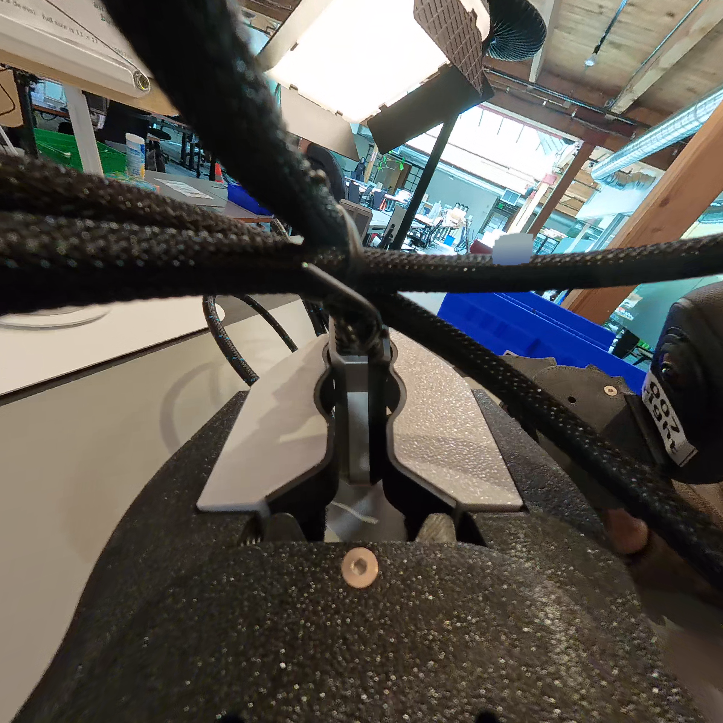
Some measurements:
Less than 70 cm from the camera: is that where the point at (523,28) is? Yes or no?
=> No.
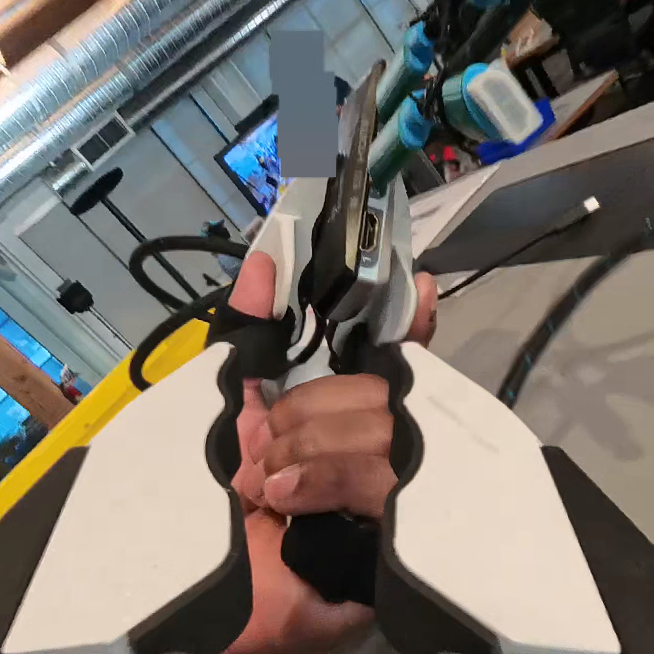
Less than 10 cm from the camera: is that where the block at (379,245) is? Yes or no?
=> No.
